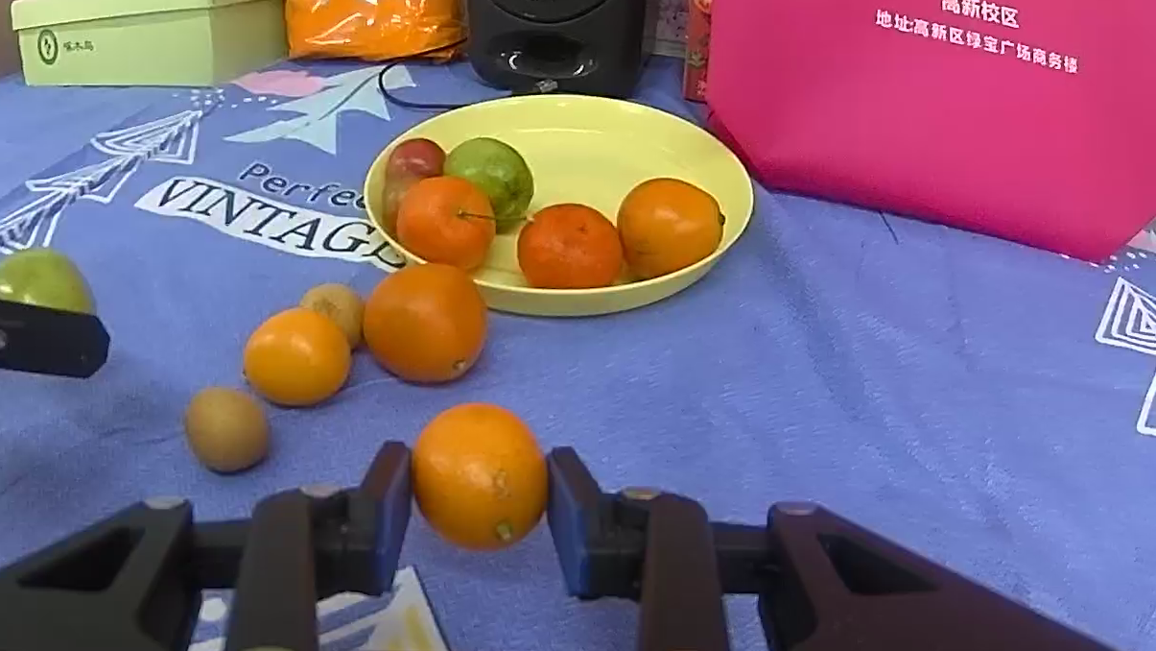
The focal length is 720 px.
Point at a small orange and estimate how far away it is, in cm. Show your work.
Pixel: (299, 353)
Endpoints: (262, 323), (333, 394)
Apparent size = sqrt((333 - 262)^2 + (394 - 323)^2) = 100 px
Actual size: about 3.4 cm
Distance = focal length * actual size / apparent size = 720 * 3.4 / 100 = 24.5 cm
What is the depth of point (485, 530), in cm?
12.6
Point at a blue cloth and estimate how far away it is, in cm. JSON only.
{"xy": [1024, 415], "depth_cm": 20.9}
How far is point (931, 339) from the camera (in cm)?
25.0
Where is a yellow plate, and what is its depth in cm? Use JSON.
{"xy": [587, 150], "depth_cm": 39.2}
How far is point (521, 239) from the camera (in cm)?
28.2
